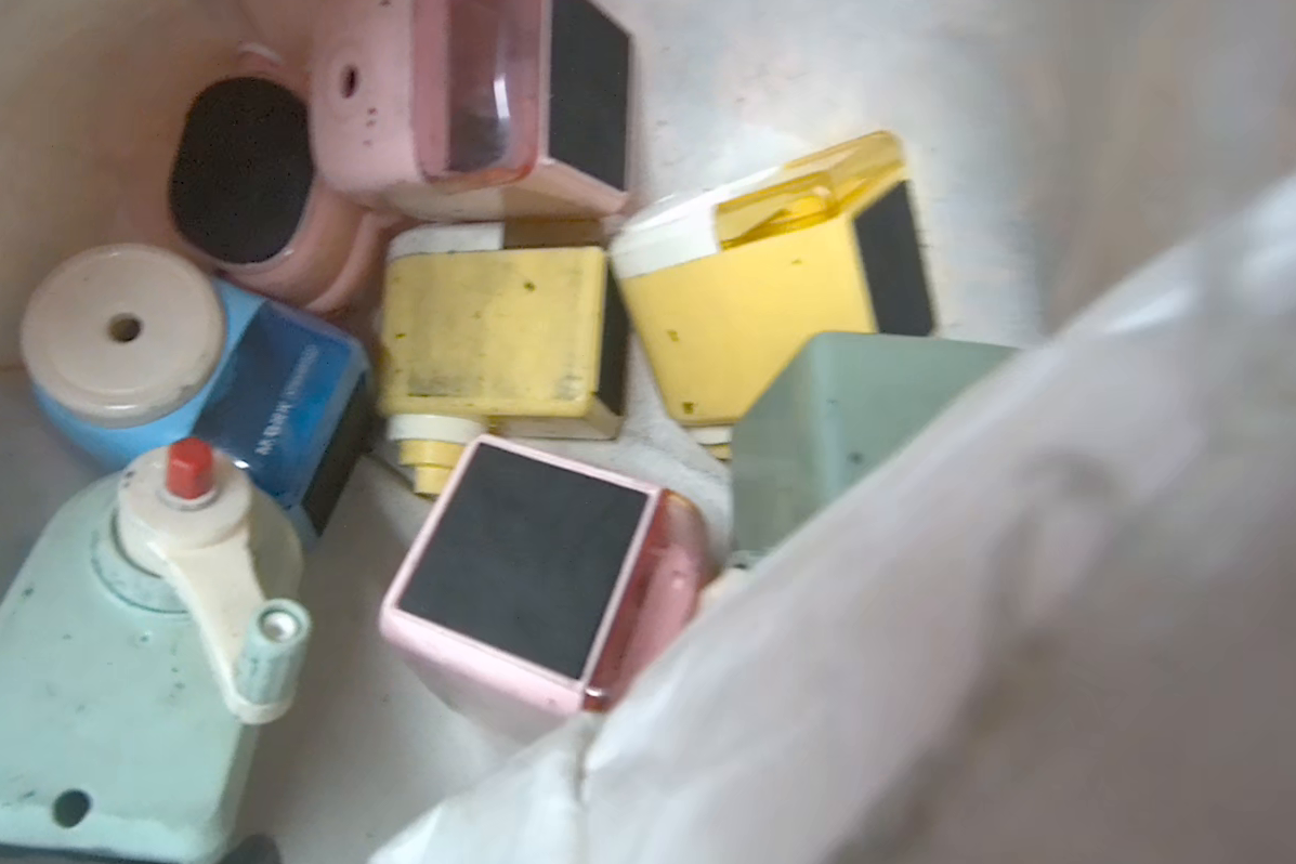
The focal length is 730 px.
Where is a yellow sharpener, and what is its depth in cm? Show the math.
Pixel: (783, 256)
Endpoints: (645, 350), (920, 241)
Size in pixels = √((920 − 645)² + (350 − 241)²) = 296 px
True size ≈ 7.5 cm
Depth = focal length × true size ÷ size in pixels = 730 × 7.5 ÷ 296 = 18.5 cm
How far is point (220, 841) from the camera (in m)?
0.140
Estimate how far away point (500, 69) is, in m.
0.181
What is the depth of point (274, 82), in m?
0.213
